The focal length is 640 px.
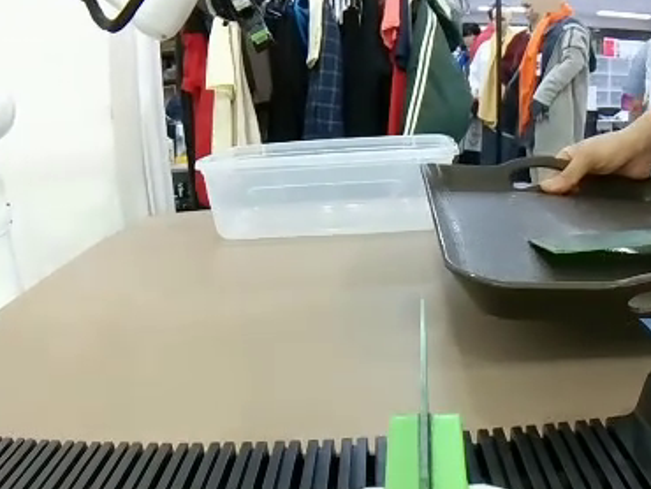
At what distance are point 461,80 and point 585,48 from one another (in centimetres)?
159.2

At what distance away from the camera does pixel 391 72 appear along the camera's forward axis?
192.0cm

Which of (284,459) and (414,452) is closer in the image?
(414,452)

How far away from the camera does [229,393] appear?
1.271 ft

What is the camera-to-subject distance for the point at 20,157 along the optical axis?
194.0 cm

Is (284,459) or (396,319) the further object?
(396,319)

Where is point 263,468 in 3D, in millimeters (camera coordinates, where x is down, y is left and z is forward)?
(100, 30, 273)

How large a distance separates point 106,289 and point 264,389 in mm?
321

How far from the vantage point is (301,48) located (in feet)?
6.490

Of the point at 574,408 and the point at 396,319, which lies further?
the point at 396,319

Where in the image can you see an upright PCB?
(424,368)

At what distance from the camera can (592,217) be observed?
1.826 feet

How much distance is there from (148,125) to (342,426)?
1993 millimetres

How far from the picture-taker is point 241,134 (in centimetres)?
204.6

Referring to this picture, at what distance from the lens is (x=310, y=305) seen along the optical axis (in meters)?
0.541

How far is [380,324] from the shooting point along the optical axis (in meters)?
0.483

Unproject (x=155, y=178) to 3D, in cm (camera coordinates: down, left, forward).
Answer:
(-23.7, 61.3, 222.3)

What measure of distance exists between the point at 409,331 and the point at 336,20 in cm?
164.1
